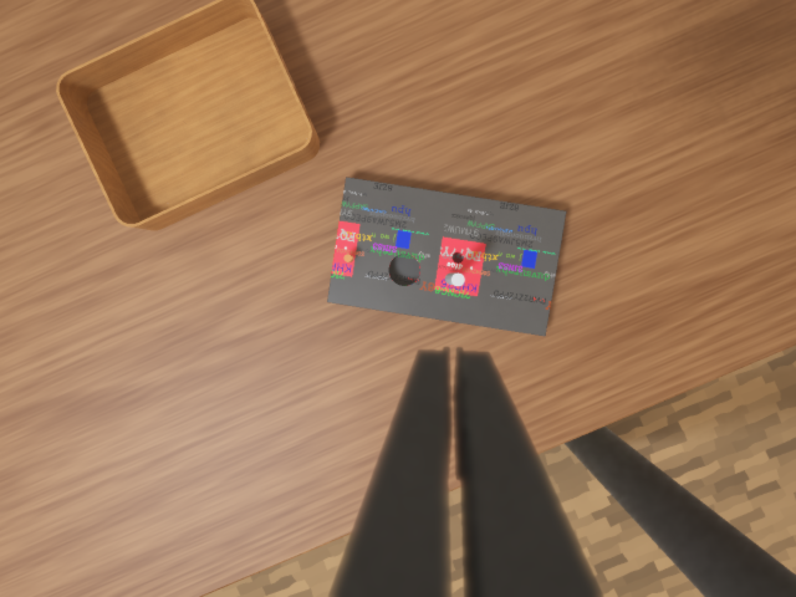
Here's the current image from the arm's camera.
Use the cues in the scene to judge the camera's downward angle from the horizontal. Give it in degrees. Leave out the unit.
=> 87
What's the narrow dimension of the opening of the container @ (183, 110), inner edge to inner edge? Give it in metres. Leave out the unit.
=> 0.121
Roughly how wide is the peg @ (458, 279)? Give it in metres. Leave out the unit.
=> 0.009
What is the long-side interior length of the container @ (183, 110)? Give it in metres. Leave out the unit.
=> 0.159
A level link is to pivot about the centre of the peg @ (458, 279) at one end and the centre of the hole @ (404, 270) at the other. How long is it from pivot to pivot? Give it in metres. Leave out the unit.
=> 0.037
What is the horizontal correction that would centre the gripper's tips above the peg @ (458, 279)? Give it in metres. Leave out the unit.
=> 0.030
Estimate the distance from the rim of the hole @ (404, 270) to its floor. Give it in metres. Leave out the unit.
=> 0.014
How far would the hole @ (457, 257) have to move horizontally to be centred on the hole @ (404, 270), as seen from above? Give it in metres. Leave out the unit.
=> 0.043
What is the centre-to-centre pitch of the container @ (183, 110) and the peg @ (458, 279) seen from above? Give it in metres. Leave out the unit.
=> 0.236
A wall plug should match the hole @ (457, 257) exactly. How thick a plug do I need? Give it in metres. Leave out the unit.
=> 0.009
